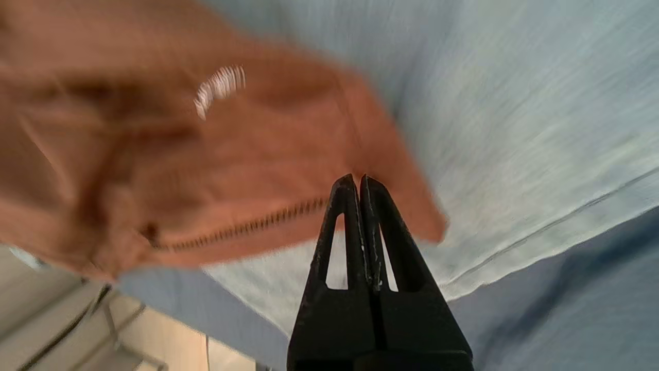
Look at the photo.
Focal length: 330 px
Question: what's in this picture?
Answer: A black two-finger gripper over a rust-orange fabric item with a zip-like strip, lying on pale blue cloth.

Question: How far does the denim at [515, 129] lie from the point of view of this shot? (Unit: centimetres) Reply in plain English.
Answer: The z-distance from the camera to the denim at [515, 129] is 14.5 cm.

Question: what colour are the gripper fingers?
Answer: The gripper fingers are black.

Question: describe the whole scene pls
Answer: A wrist camera looks past the gripper at some crumpled fabric, with a rust-orange piece lying over a pale blue one. Under them is a darker blue-grey surface. A bit of the room shows at the lower left, with a light brown area and some thin dark lines, all out of focus.

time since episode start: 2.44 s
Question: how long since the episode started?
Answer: 2.44 s

